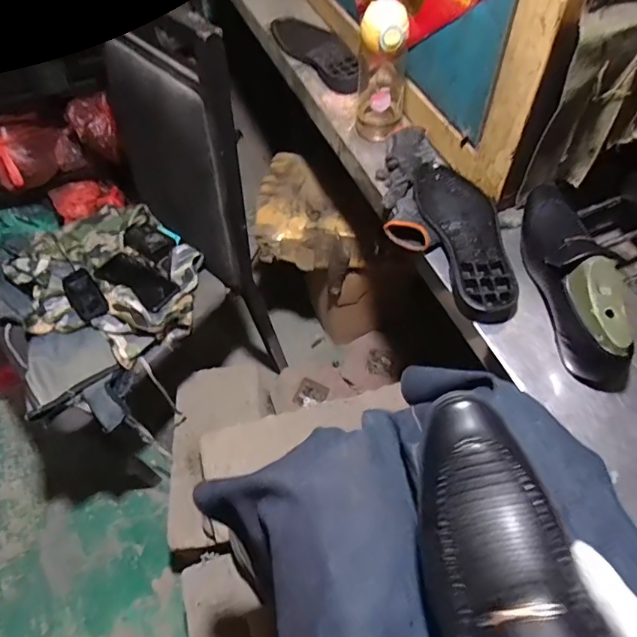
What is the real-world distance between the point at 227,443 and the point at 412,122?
69.4 cm

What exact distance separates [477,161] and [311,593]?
586mm

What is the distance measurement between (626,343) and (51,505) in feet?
4.322

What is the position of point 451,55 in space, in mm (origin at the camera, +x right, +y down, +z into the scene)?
(197, -390, 708)

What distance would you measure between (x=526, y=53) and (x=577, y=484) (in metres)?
0.446

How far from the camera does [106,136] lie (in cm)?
118.2

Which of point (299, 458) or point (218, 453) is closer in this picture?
point (299, 458)

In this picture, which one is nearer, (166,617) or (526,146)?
(526,146)

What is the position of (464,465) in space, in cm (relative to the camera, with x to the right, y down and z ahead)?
(9.8, 9.8, 31.9)

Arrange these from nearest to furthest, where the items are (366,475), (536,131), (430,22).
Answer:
(366,475)
(536,131)
(430,22)

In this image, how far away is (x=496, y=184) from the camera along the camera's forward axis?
2.169 ft

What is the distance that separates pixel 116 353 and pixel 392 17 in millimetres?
700

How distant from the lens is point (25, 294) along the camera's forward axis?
3.178ft

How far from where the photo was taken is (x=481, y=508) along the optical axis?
305 mm

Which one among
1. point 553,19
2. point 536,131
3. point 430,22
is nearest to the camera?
point 553,19

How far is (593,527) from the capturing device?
36.4 centimetres

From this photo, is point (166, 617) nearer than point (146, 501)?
Yes

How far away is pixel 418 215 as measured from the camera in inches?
26.77

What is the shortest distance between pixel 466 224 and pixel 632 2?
0.933 ft

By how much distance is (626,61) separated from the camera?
20.88 inches

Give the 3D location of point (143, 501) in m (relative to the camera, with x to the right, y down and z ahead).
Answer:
(-0.436, 0.456, 1.191)

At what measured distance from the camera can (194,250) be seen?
0.970 meters

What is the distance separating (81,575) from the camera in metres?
1.110
